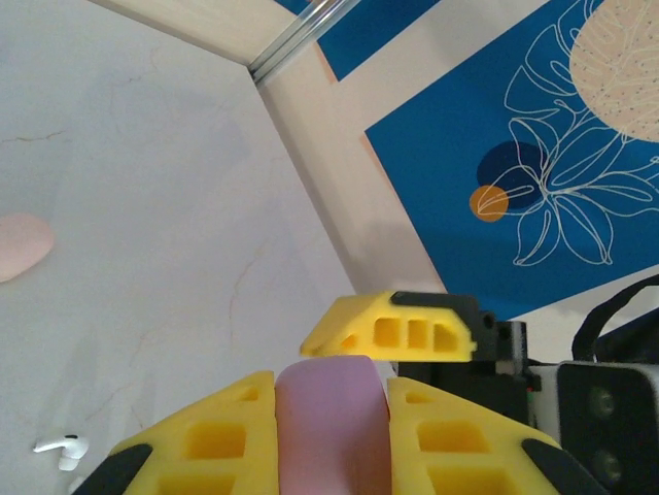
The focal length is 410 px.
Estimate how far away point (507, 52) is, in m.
0.636
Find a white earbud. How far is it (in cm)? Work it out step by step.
Pixel: (66, 448)
Endpoints: (50, 438), (80, 459)
Apparent size = sqrt((80 - 50)**2 + (459 - 438)**2) = 37 px
Physical size ~ 2.5 cm
Depth = focal length * physical size / apparent size = 410 * 2.5 / 37 = 27.7 cm
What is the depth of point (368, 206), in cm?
77.7
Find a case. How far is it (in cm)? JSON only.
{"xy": [332, 423], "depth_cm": 7.7}
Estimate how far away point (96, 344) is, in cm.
33.5
